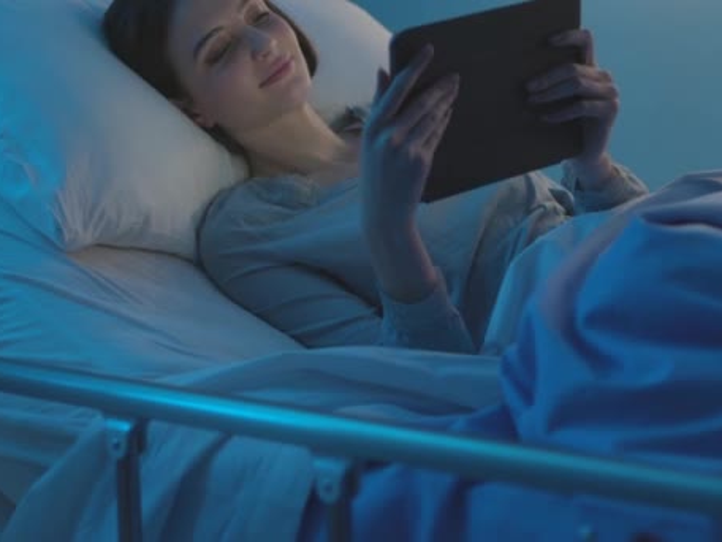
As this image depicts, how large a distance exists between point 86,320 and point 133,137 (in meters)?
0.28

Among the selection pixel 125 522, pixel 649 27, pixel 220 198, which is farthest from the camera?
pixel 649 27

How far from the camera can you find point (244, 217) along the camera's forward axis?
1457mm

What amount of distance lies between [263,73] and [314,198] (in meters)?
0.17

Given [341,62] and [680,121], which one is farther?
[680,121]

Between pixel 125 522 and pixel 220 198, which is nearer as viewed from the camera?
pixel 125 522

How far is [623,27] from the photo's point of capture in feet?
7.97

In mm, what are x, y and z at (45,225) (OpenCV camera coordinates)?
(-322, -46, 1283)

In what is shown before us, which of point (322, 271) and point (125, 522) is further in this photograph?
point (322, 271)

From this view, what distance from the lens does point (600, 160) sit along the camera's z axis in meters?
1.38

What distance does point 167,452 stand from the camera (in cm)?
96

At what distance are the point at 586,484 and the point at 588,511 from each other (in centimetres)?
11

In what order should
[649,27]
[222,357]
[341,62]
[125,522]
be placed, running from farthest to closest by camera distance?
[649,27]
[341,62]
[222,357]
[125,522]

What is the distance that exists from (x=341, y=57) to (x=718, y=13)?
0.86 metres

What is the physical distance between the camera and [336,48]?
183cm

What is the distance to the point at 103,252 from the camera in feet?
4.51

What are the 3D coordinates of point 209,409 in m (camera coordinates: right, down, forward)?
(-0.09, 0.08, 0.73)

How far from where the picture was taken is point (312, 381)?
1020 millimetres

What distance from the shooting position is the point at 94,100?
1385 mm

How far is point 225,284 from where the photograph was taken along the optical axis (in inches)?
57.1

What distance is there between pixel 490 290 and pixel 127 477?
2.30 ft

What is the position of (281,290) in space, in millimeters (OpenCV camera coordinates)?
(-90, 22, 1416)

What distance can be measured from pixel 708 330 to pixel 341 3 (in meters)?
1.31
